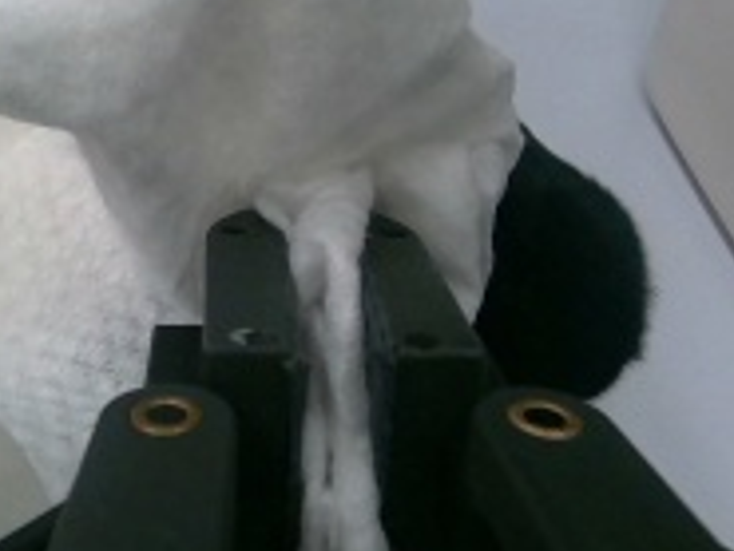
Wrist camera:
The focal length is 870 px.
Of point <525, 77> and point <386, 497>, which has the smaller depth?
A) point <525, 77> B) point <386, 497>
B
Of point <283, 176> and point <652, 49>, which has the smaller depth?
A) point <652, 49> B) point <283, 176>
B
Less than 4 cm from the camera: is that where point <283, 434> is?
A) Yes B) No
B
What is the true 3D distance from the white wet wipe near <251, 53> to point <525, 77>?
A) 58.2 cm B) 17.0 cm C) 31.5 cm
C
